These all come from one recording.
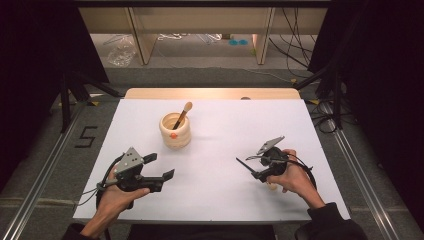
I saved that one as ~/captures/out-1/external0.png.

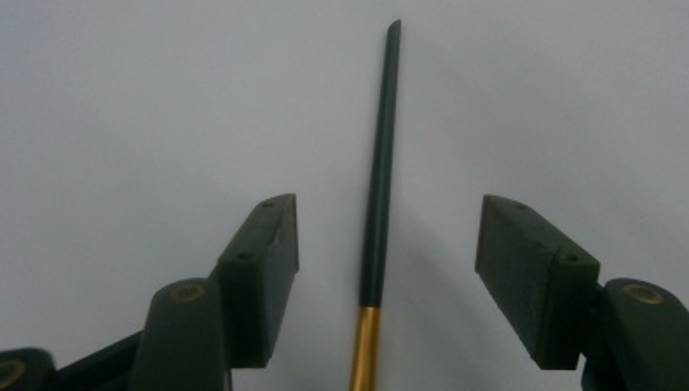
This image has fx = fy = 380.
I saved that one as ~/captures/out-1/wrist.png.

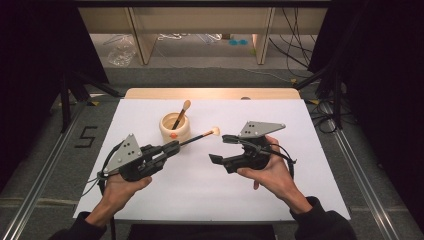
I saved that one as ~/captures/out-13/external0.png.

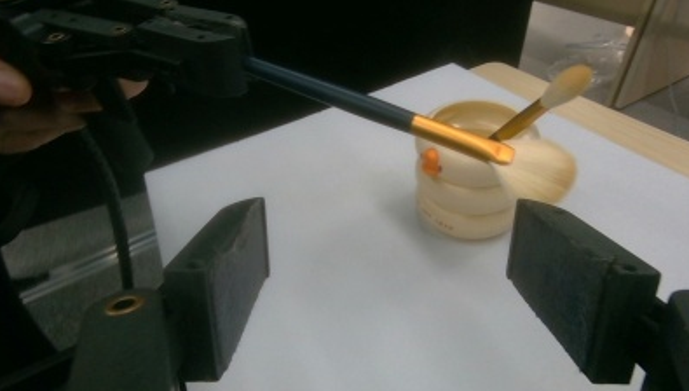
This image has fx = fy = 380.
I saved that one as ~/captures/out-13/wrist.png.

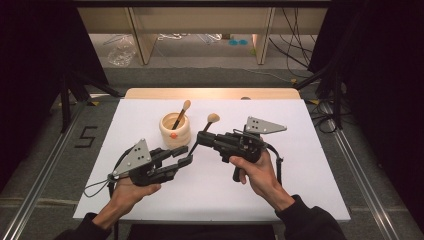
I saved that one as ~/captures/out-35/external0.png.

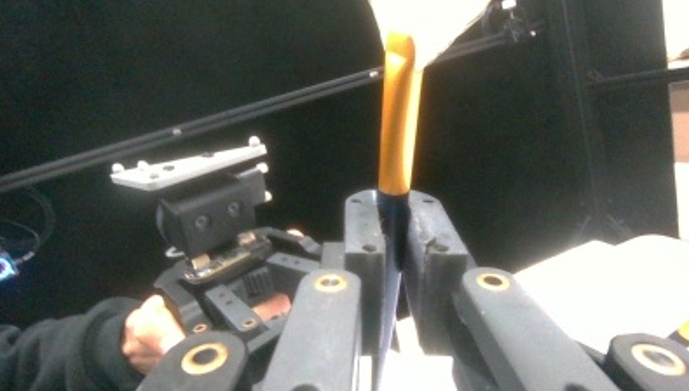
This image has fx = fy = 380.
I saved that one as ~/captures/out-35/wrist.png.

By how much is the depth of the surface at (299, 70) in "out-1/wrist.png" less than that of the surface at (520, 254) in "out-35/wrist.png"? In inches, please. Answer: 51.1
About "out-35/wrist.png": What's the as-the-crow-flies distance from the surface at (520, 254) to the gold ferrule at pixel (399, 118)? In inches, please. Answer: 60.5
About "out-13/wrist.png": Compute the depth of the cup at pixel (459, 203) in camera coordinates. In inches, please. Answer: 12.4
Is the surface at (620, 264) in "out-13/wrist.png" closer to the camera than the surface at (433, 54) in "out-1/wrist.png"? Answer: yes
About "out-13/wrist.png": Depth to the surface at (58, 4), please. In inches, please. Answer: 6.6
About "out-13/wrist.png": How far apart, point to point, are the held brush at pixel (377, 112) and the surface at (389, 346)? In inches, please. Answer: 8.2
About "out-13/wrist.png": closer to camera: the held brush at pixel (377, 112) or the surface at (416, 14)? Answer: held brush at pixel (377, 112)
